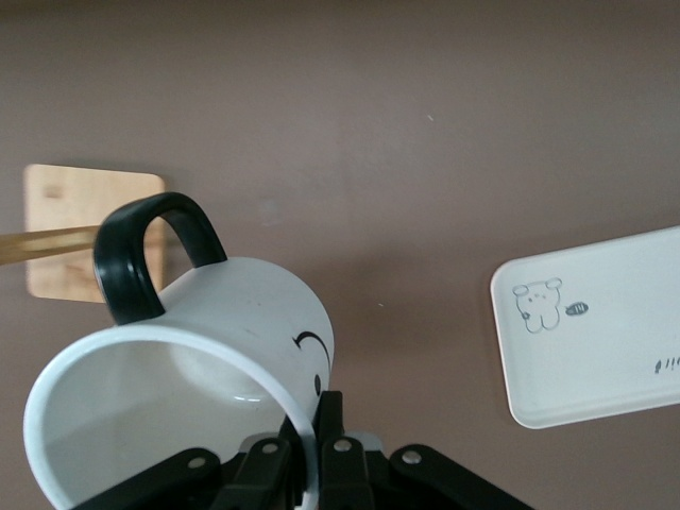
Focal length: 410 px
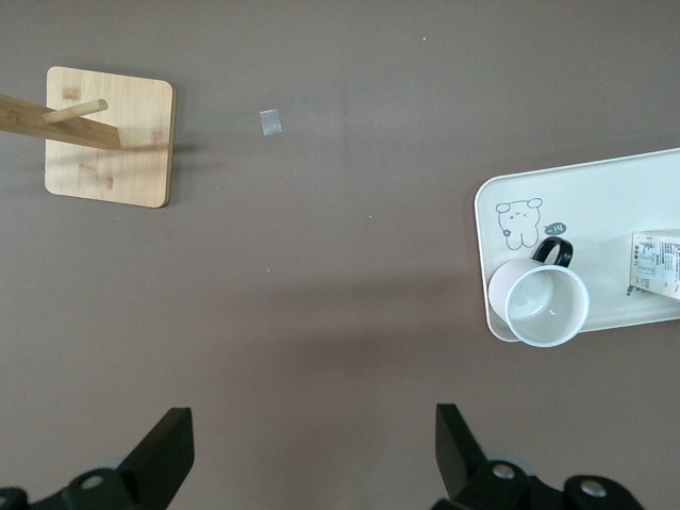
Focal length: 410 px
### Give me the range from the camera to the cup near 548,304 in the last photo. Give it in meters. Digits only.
0.545

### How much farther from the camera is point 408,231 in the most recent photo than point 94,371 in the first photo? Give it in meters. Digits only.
0.381

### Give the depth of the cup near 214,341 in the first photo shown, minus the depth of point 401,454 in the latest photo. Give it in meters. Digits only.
-0.465

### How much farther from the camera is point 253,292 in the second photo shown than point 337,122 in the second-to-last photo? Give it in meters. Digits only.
0.082

